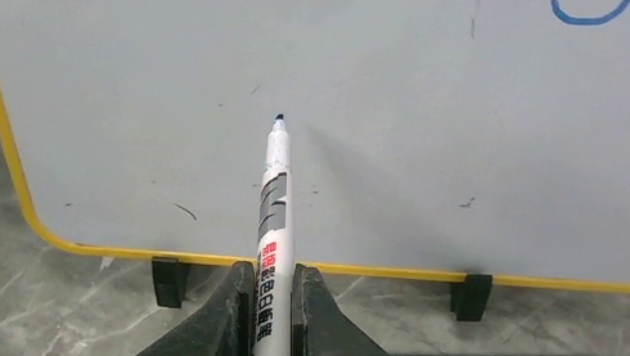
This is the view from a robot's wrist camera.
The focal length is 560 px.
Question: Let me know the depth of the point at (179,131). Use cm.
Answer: ~24.2 cm.

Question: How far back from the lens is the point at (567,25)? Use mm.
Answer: ~213 mm.

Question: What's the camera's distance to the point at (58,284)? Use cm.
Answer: ~30.3 cm.

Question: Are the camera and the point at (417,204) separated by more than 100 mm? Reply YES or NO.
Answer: YES.

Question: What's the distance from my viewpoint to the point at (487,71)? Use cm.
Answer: ~22.4 cm.

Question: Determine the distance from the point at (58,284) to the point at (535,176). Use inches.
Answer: ~10.0 in.

